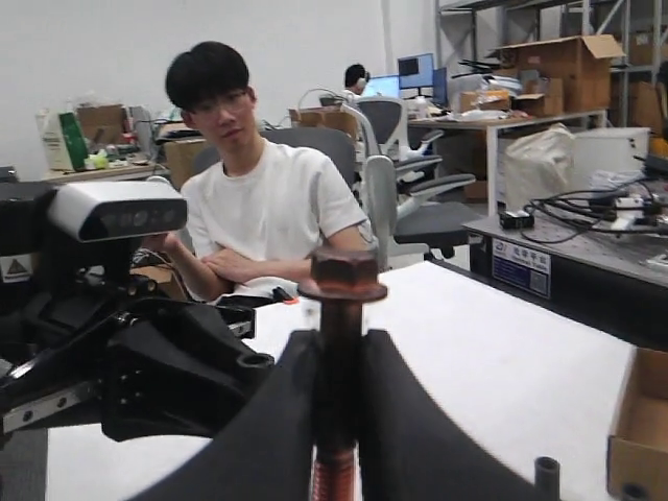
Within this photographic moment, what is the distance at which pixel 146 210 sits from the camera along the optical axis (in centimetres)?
25.1

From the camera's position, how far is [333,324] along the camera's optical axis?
0.346ft

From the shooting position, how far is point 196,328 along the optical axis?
232 mm

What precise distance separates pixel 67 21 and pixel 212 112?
3.236 m

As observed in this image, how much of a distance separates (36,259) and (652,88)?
4.392 m

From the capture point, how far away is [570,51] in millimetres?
3390

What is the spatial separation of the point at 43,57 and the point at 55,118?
1146 millimetres

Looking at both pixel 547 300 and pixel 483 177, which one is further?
pixel 483 177

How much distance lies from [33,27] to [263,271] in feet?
11.015

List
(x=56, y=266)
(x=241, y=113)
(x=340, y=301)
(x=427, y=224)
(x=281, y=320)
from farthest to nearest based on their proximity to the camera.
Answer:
1. (x=427, y=224)
2. (x=241, y=113)
3. (x=281, y=320)
4. (x=56, y=266)
5. (x=340, y=301)

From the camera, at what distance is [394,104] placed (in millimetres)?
3607

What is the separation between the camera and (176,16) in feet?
12.440

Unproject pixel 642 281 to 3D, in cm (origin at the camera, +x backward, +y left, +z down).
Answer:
(-60.7, -35.7, 6.3)

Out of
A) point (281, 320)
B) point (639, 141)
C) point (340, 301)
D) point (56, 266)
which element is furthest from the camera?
point (639, 141)

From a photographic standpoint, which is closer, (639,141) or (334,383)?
(334,383)

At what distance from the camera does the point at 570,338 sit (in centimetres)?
59.3

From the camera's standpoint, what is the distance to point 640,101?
12.573ft

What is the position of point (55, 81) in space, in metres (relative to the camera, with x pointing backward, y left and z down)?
(-3.538, 1.976, -1.014)

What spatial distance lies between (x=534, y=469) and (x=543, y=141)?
3253mm

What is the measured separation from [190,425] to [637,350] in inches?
16.59

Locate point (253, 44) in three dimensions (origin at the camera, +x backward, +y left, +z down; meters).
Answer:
(-4.067, 0.706, -1.471)

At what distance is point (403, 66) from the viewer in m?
4.770

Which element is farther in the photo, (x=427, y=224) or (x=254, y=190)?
(x=427, y=224)
